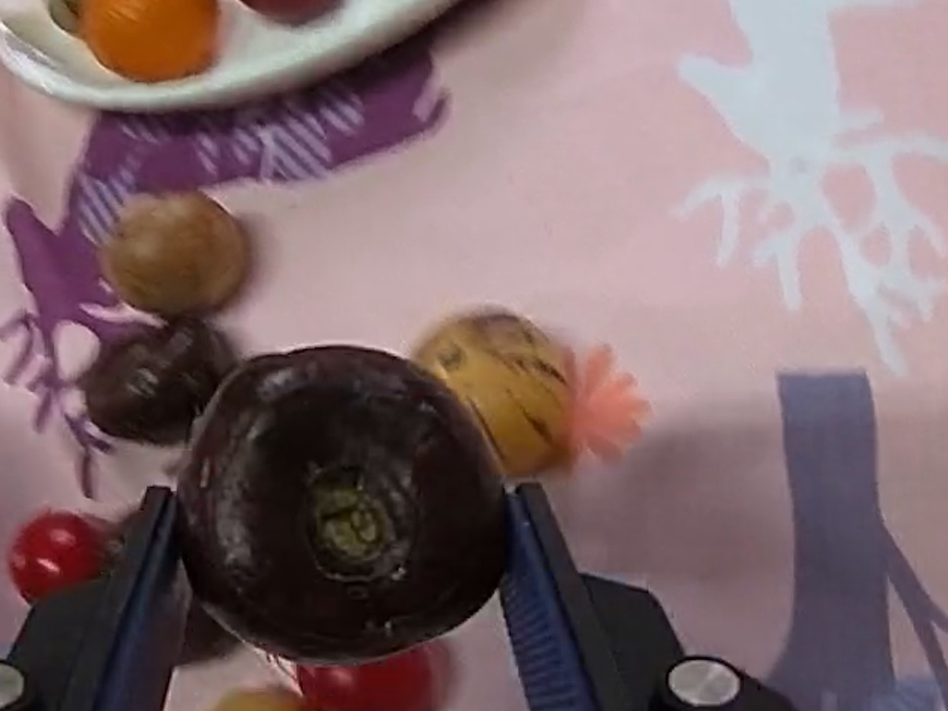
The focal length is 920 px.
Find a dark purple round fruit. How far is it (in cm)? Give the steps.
Location: (342, 493)
Opposite edges: (184, 514), (501, 493)
Size in the image = √((501 - 184)² + (514 - 493)²) = 318 px
Actual size ≈ 4.0 cm
Distance from the camera = focal length · actual size / size in the image = 920 · 4.0 / 318 = 11.6 cm
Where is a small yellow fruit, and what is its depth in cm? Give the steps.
Location: (508, 371)
Opposite edges: (457, 315), (568, 453)
Size in the image = √((568 - 457)² + (453 - 315)²) = 177 px
Actual size ≈ 4.2 cm
Distance from the camera = focal length · actual size / size in the image = 920 · 4.2 / 177 = 21.8 cm
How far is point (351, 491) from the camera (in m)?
0.111
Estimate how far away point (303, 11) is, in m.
0.314
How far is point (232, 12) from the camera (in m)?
0.326
